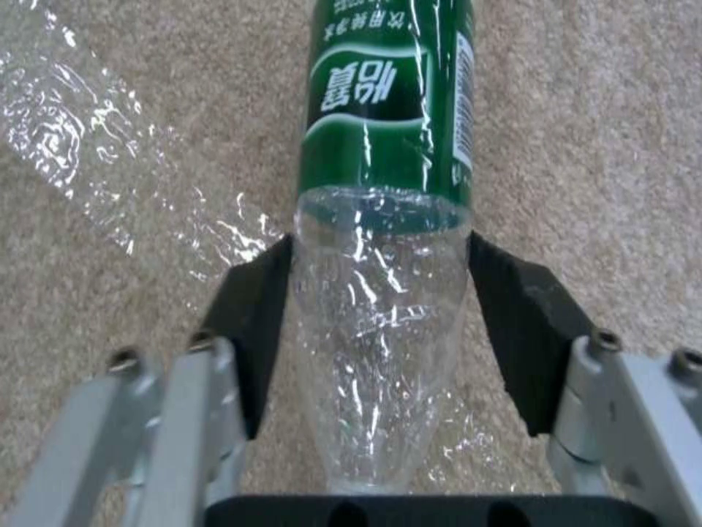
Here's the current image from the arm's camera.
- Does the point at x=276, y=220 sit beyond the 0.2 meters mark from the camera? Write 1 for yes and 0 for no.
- 0
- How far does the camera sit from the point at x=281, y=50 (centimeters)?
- Somewhere near 14.3 centimeters.
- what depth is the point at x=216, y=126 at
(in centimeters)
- Approximately 13.5 centimeters.
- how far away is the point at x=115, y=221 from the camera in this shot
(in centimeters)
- The point at x=115, y=221 sits about 12.5 centimeters away.
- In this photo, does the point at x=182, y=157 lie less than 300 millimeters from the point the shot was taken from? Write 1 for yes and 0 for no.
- 1
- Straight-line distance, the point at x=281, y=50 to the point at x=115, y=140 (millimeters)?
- It comes to 67 millimeters.
